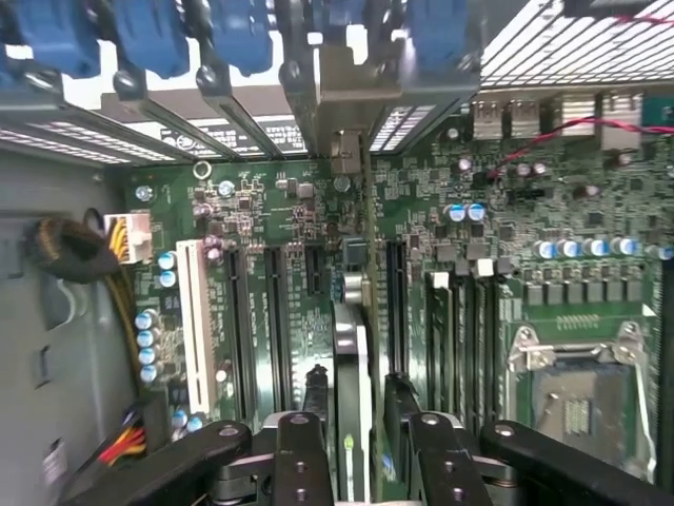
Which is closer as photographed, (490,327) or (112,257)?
(112,257)

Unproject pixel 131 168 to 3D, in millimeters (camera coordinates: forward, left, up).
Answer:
(205, 102, 45)

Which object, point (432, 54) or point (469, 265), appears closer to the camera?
point (432, 54)

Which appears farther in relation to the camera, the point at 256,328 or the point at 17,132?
the point at 256,328

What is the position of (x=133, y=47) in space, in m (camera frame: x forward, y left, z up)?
(0.087, 0.043, 0.044)

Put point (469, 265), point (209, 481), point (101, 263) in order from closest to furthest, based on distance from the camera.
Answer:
point (209, 481) → point (101, 263) → point (469, 265)

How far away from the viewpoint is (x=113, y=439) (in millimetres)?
184

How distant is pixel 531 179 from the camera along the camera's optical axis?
0.208 m

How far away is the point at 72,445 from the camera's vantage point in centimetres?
17.1

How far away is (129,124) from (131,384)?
0.480 ft

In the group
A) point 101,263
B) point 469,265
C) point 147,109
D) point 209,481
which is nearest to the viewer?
point 209,481

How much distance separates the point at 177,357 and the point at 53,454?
67 millimetres

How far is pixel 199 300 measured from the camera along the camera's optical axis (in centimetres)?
20.3

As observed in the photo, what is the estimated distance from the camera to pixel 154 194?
0.684 feet

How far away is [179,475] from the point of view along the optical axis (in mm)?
81

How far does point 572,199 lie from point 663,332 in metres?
0.087

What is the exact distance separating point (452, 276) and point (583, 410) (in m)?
0.107

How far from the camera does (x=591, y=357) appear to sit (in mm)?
217

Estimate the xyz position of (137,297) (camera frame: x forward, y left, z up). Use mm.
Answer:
(213, 102, -21)

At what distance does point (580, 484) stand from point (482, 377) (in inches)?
5.68

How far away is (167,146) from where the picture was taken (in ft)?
0.534

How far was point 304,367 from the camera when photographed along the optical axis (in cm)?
21.7

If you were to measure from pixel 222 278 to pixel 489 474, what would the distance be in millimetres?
155
